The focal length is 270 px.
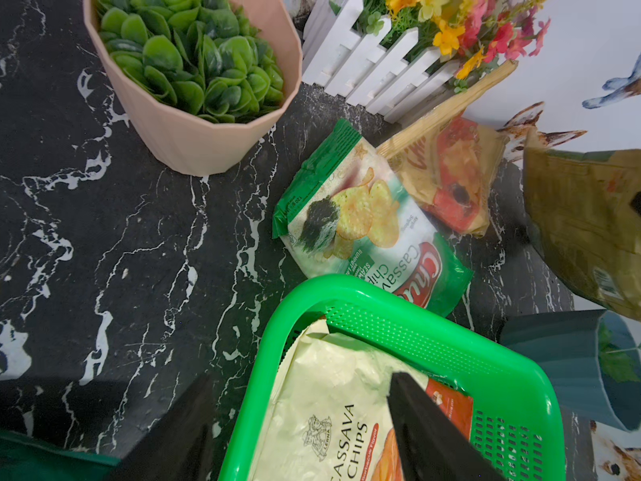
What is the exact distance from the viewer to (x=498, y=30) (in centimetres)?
27.7

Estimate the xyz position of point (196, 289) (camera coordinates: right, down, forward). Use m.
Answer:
(-0.119, 0.044, 0.252)

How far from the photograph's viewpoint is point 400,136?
34.9 centimetres

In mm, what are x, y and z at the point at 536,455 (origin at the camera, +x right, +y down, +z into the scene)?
(245, 228, 324)

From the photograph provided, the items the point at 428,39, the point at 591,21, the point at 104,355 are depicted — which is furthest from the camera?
the point at 591,21

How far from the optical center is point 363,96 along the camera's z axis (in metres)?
0.38

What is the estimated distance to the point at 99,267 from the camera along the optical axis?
0.718 ft

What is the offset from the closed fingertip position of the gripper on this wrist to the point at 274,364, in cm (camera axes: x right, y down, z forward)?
(-2.7, 3.1, 8.8)

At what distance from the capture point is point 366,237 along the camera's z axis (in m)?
0.34

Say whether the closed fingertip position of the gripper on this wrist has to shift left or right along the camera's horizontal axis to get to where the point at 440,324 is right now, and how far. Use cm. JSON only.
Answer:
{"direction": "right", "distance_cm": 11.6}

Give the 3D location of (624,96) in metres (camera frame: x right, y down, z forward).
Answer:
(0.475, -0.211, 0.443)

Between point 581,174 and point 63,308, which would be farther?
point 581,174

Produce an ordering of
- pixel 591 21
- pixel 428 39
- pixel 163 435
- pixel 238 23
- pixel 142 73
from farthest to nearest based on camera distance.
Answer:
pixel 591 21, pixel 428 39, pixel 238 23, pixel 142 73, pixel 163 435

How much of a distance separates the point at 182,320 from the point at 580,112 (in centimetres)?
67.4

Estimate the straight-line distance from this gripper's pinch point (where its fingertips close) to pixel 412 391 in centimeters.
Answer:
3.5

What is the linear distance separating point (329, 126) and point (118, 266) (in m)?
0.29

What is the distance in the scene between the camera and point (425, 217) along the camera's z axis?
388 millimetres

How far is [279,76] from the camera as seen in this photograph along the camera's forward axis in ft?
0.68

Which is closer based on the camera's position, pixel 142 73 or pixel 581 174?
pixel 142 73

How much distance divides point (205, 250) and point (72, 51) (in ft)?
0.70

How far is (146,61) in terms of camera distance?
15.2 centimetres

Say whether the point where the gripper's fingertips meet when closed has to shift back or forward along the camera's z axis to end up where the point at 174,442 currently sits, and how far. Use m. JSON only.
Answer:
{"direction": "back", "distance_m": 0.031}

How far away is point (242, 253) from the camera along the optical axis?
28.0cm

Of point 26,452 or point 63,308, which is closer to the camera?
point 26,452

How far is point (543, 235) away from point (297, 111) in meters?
0.46

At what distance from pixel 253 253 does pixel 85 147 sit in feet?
0.57

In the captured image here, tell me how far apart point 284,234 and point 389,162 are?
18.8 centimetres
